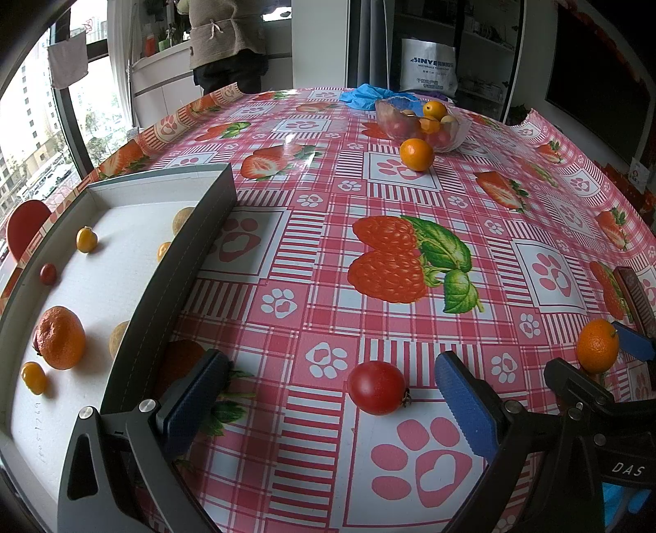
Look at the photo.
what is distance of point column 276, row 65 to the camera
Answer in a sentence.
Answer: That's 92.5 cm.
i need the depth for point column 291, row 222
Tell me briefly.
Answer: Around 17.7 cm.
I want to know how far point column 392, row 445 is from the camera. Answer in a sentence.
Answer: I'd say 9.1 cm.
